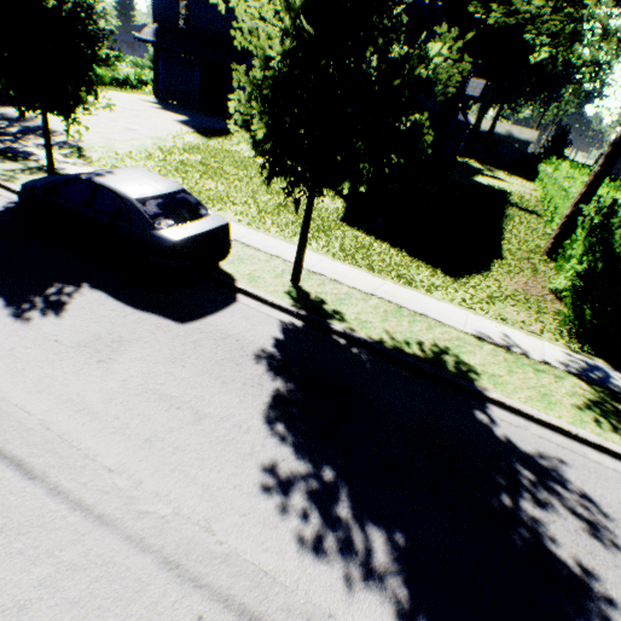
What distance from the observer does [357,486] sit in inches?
182

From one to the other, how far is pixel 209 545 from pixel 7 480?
214cm

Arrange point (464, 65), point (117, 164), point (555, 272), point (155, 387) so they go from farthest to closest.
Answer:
point (117, 164) → point (555, 272) → point (464, 65) → point (155, 387)

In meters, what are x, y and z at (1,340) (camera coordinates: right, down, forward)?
(-4.37, 0.43, 5.68)

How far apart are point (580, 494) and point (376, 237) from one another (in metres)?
9.56

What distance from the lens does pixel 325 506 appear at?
4304 millimetres

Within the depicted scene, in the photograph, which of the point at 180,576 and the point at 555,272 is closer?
the point at 180,576

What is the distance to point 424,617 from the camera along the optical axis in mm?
3494

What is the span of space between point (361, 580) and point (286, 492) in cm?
118

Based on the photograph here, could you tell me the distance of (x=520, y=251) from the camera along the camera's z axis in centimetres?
1349

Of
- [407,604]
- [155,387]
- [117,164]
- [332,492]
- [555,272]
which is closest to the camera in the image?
[407,604]

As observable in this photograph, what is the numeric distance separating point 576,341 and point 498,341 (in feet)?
8.96

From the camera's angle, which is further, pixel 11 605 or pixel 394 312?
pixel 394 312

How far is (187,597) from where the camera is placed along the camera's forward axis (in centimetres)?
333

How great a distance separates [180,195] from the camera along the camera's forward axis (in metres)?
8.14

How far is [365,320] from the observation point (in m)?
8.07

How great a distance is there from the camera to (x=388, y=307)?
883cm

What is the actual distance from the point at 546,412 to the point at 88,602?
6804 mm

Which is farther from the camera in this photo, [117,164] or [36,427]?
[117,164]

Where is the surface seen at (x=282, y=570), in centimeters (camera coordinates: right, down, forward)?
(-26, 249, 364)

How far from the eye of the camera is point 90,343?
5963 mm

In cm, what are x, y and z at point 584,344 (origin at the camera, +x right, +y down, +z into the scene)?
(692, 87, 944)

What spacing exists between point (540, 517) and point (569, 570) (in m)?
0.63
